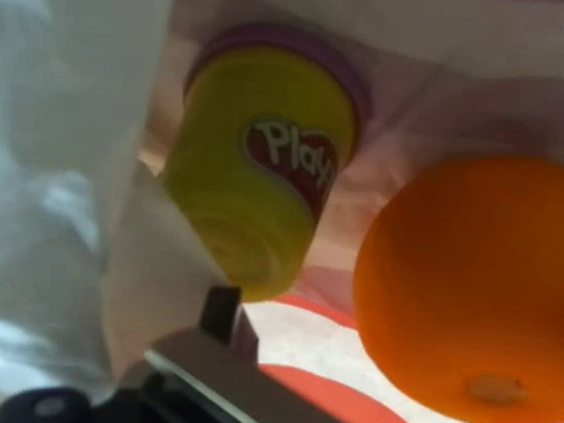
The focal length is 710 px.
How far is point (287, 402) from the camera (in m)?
0.098
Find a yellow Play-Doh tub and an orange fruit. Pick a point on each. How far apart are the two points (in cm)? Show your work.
Yellow Play-Doh tub: at (262, 167), depth: about 15.4 cm
Orange fruit: at (493, 277), depth: about 15.7 cm
Offset across the image: about 5.7 cm
Depth offset = 15.7 - 15.4 = 0.3 cm
Straight-line distance = sqrt(offset across the image^2 + depth offset^2) = sqrt(5.7^2 + 0.3^2) = 5.7 cm
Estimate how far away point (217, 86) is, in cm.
16.8
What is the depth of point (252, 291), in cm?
16.2
